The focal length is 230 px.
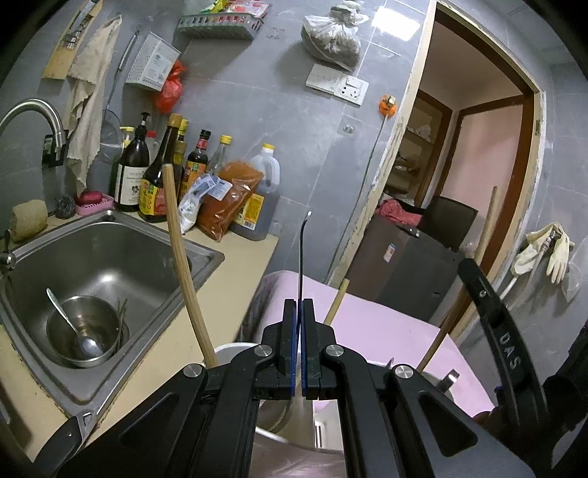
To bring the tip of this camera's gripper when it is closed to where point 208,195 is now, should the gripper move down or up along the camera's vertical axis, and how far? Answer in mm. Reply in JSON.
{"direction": "up", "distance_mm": 167}

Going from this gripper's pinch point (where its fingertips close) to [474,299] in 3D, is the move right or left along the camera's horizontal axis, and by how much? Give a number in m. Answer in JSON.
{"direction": "right", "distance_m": 0.127}

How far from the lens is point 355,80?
506 millimetres

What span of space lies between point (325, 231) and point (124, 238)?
1.823ft

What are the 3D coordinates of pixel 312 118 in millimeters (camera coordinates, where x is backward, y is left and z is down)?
(-564, -49, -367)

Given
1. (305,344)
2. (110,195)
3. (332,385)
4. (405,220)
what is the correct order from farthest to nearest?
(405,220) > (110,195) > (305,344) > (332,385)

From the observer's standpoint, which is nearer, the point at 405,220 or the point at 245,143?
the point at 245,143

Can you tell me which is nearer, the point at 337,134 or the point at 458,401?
the point at 458,401

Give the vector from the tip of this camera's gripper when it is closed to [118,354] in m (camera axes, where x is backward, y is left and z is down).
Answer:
(-0.039, 0.193, 0.081)

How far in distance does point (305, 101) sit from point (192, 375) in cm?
67.2

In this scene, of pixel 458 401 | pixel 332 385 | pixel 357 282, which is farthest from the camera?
pixel 357 282

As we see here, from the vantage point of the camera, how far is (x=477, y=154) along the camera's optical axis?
3.684ft

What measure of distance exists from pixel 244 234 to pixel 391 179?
1687 millimetres

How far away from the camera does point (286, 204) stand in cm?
65.5

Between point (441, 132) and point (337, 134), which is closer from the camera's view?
point (337, 134)

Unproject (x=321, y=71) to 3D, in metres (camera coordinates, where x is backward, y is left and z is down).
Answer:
(-0.501, -0.076, -0.507)

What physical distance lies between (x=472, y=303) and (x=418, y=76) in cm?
96.6

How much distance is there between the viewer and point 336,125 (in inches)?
22.35

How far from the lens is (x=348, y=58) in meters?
0.45

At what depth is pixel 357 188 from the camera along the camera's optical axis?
2.067 ft

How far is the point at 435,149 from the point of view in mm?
1595

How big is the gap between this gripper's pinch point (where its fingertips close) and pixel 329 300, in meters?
0.33

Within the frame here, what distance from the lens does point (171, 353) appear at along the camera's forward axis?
210 millimetres

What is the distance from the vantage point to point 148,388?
0.514 feet

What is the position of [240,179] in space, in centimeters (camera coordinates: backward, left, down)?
(-53.1, 13.7, -17.1)

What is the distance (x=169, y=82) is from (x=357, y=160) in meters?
0.62

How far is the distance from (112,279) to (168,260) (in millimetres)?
180
